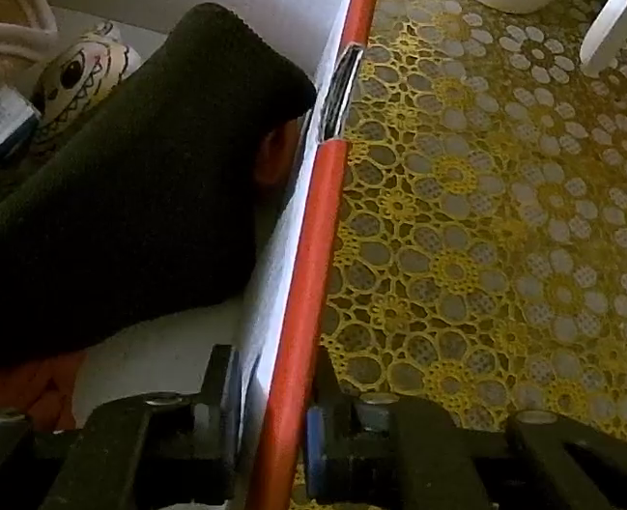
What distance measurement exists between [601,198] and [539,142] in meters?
0.038

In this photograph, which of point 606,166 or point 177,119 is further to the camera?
point 606,166

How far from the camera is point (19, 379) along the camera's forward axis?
0.188 meters

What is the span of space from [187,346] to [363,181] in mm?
100

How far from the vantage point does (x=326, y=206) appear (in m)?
0.120

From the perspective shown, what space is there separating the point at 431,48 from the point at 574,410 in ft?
0.571

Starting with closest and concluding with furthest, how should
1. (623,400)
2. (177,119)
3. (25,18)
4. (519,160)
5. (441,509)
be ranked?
1. (441,509)
2. (177,119)
3. (25,18)
4. (623,400)
5. (519,160)

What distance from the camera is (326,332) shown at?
24.3 centimetres

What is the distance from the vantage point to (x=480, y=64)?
0.328m

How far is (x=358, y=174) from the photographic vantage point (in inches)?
10.96

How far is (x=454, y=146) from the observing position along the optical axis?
0.980 ft

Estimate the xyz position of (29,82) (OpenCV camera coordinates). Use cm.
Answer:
(-8.5, -5.1, 19.9)

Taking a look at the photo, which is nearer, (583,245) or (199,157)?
(199,157)

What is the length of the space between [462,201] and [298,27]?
3.73 inches

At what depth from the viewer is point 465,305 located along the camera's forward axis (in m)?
0.263

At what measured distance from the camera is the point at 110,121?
0.167m

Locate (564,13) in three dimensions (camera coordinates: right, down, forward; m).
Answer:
(0.141, -0.131, 0.368)
